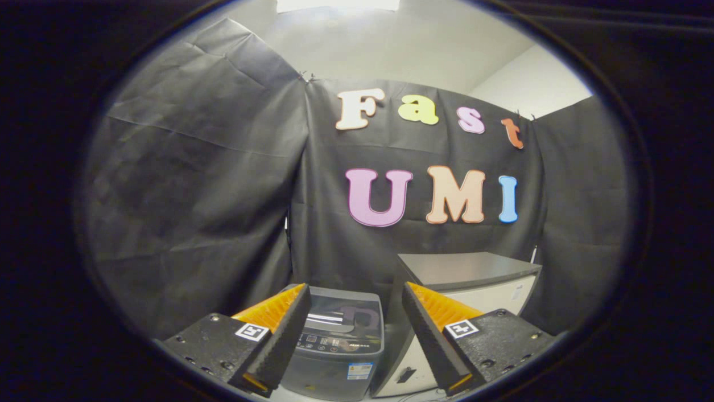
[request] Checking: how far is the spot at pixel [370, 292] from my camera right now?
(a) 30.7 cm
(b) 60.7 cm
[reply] (b)
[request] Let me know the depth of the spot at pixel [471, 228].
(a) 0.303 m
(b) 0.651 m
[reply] (b)
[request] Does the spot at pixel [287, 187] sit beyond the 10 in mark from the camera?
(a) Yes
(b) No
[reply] (a)
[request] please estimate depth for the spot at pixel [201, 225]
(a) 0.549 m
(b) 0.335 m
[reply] (b)
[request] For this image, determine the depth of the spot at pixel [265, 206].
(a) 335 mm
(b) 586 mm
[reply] (b)
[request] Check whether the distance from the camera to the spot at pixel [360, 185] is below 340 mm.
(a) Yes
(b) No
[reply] (b)
